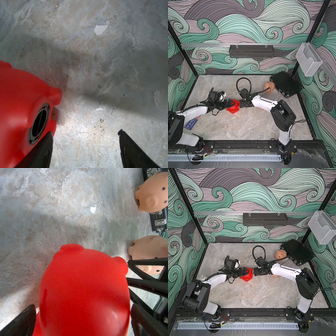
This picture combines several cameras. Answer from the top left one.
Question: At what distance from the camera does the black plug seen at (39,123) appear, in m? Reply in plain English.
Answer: Along the camera's viewing axis, the black plug seen at (39,123) is 0.109 metres out.

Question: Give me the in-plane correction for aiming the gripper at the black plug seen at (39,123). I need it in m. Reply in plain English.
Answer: The planar move that aligns the end effector with the black plug seen at (39,123) is 0.052 metres to the left and 0.000 metres up.

